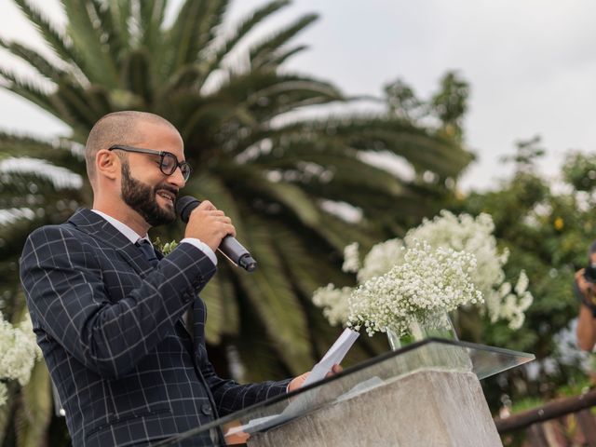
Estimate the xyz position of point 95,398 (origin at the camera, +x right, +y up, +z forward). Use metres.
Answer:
(-0.48, -0.41, 2.29)

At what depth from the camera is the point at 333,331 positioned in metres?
10.4

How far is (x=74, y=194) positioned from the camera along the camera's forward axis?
10945 mm

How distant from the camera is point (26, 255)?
2373 millimetres

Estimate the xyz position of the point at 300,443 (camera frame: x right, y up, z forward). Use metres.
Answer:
(0.01, -0.50, 2.19)

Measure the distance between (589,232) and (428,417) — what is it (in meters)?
12.0

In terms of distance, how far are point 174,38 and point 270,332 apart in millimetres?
4232

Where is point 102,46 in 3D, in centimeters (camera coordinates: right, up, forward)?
(-229, 209, 1137)

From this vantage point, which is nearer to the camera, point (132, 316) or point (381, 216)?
point (132, 316)

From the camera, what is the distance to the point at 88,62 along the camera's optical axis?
37.2 ft

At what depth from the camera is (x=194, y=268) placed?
224 centimetres

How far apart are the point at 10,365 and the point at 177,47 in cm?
739

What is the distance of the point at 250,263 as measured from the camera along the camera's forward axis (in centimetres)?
234

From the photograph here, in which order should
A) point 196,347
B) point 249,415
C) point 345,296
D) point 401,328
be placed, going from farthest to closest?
point 345,296 > point 401,328 > point 196,347 > point 249,415

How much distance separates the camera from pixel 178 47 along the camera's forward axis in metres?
11.8

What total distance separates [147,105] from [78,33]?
1.73 metres

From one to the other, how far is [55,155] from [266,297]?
2.77m

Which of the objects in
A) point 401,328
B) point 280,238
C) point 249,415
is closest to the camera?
point 249,415

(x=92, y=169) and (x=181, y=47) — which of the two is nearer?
(x=92, y=169)

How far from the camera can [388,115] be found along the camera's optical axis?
1147 cm

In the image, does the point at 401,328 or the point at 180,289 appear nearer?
the point at 180,289

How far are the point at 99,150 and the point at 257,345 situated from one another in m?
7.81

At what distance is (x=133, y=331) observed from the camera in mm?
2121
